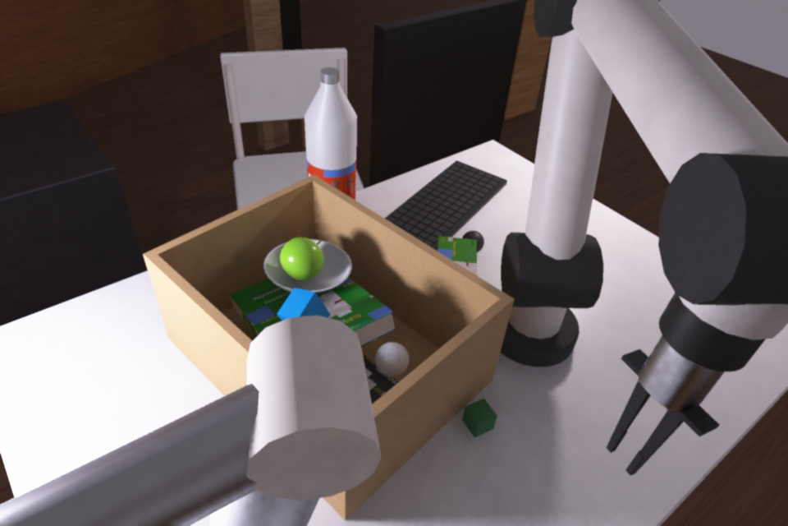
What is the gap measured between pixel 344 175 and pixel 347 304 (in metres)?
0.297

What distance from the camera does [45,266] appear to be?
1.805 meters

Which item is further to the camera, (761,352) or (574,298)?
(761,352)

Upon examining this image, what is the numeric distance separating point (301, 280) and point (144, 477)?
1.681 ft

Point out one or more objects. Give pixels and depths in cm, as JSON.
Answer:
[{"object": "block", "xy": [479, 417], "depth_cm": 77.6}]

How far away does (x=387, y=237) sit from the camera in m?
0.865

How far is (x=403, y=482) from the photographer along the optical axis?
734 mm

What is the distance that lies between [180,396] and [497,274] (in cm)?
56.5

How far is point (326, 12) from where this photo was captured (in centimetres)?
480.1

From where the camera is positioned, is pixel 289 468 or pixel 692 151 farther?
pixel 692 151

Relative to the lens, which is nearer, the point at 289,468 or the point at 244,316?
the point at 289,468

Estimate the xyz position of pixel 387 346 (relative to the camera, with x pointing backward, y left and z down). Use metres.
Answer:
(-0.747, 0.009, 0.108)

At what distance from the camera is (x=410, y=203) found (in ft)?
3.842

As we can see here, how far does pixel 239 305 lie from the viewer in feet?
2.794

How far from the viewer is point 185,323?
0.787 metres

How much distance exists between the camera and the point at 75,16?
10.764 ft

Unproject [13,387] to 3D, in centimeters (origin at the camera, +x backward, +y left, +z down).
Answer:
(-80.9, 53.3, 17.4)

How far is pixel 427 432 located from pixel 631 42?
0.514 meters
